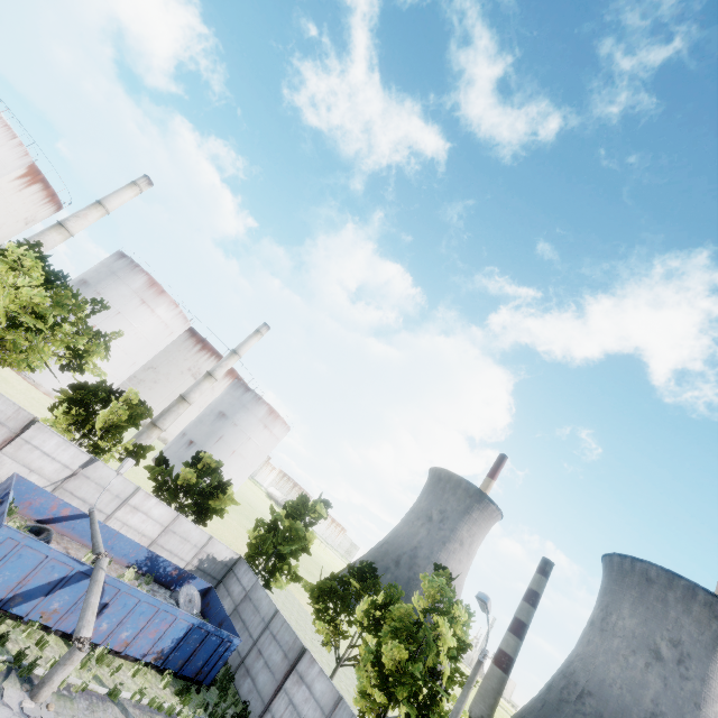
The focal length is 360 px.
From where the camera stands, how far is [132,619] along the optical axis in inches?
555

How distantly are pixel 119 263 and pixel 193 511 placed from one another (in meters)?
34.4

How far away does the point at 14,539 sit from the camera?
1146 cm

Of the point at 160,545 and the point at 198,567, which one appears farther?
the point at 198,567

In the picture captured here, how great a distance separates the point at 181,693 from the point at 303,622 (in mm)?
30471

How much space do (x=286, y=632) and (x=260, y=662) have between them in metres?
1.83

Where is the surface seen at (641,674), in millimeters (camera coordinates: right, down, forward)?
(48483, 54266, 61688)

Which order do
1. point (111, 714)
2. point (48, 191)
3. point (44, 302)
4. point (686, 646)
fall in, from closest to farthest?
point (111, 714) → point (44, 302) → point (686, 646) → point (48, 191)

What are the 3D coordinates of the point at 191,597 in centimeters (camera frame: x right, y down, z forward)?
(-863, 1226, 1847)

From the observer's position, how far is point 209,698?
53.1 ft

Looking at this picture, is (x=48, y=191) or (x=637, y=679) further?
(x=48, y=191)

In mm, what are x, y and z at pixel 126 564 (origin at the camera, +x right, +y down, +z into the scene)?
(-11378, 10062, 17547)

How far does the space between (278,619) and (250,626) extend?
78.4 inches

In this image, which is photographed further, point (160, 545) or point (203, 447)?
point (203, 447)

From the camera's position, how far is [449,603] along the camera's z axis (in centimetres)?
1834

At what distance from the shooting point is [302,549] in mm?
27484

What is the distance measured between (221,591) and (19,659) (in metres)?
14.2

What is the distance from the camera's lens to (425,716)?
52.1 feet

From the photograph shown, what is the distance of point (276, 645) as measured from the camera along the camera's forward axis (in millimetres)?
18938

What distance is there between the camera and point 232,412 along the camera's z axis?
56.1 meters

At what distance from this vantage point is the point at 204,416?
56.6 metres

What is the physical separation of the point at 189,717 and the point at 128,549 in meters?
7.52

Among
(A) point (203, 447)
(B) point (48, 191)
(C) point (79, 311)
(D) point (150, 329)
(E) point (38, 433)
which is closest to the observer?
(E) point (38, 433)
